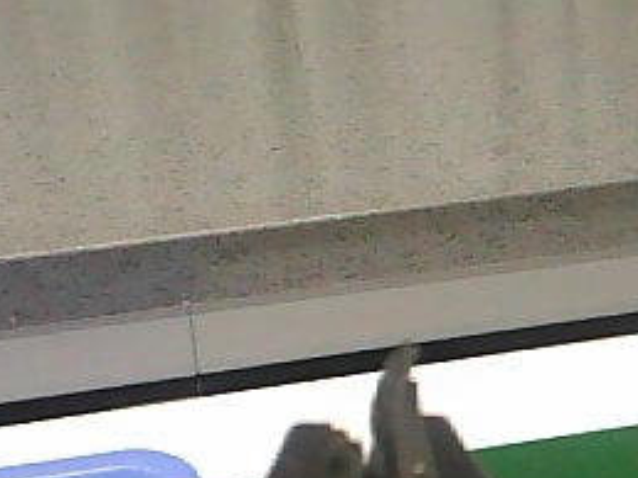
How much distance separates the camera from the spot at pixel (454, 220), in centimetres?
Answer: 61.1 cm
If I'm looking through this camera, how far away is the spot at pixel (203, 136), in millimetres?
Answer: 724 mm
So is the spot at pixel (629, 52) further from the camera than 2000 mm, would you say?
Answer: No
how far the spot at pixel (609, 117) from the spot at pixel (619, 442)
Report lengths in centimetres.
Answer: 28.8 cm
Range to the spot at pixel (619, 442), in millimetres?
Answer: 459 mm
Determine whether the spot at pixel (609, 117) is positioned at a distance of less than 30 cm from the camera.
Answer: No
